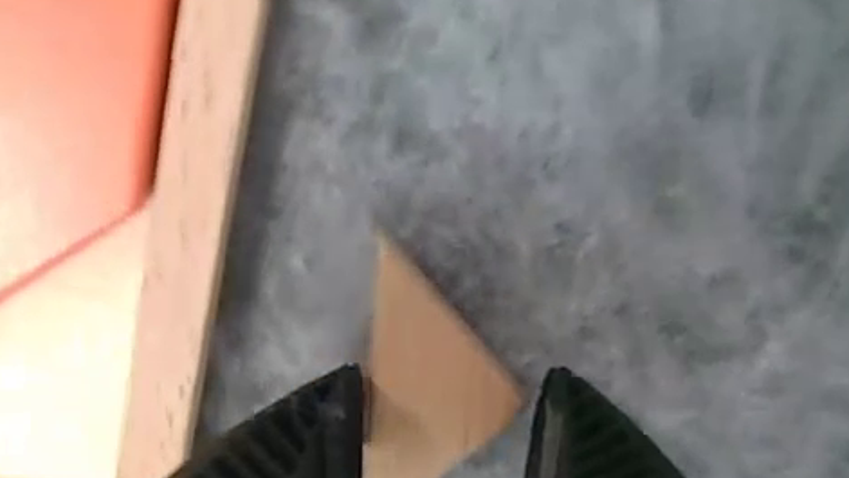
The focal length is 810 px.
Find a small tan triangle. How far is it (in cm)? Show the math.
Position in the image: (426, 404)
Edges: (371, 381), (520, 390)
Size in the image = sqrt((520 - 371)^2 + (390 - 381)^2) = 149 px
Physical size ≈ 2.3 cm
Depth = focal length * physical size / size in the image = 810 * 2.3 / 149 = 12.5 cm
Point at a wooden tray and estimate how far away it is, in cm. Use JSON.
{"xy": [211, 190], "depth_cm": 10.6}
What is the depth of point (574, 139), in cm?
11.4
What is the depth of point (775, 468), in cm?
13.2
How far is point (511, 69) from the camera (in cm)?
11.1
